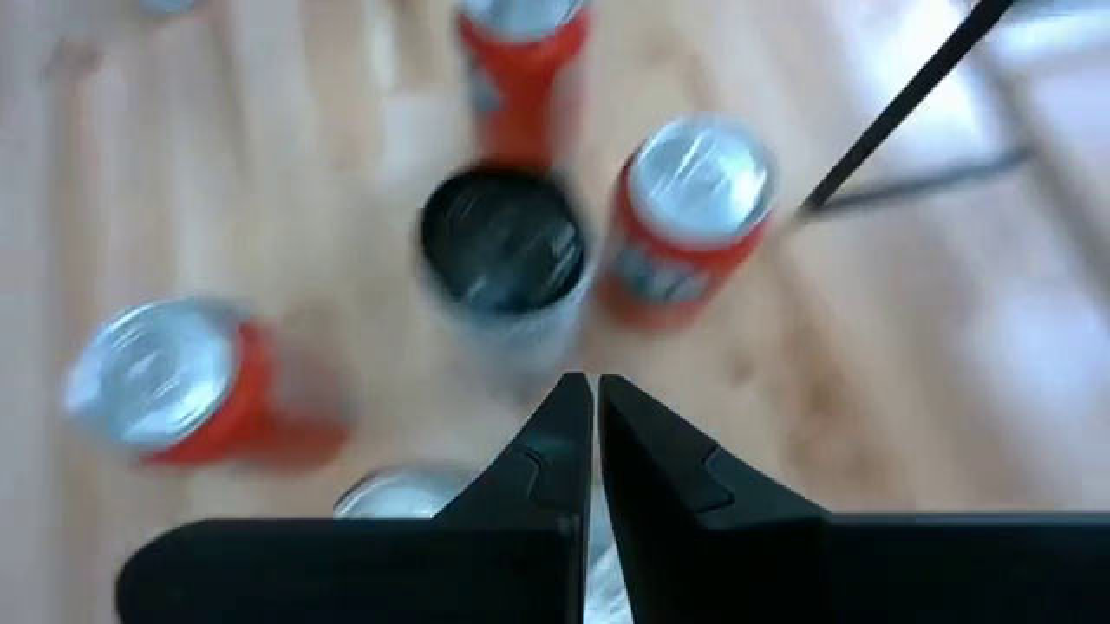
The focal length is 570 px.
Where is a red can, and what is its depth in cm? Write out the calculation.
Location: (696, 182)
Edges: (612, 210), (759, 236)
Apparent size = √((759 − 612)² + (236 − 210)²) = 149 px
Actual size ≈ 5.9 cm
Distance from the camera = focal length × actual size / apparent size = 570 × 5.9 / 149 = 22.6 cm
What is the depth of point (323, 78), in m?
0.379
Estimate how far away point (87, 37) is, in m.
0.387
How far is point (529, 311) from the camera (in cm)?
16.7
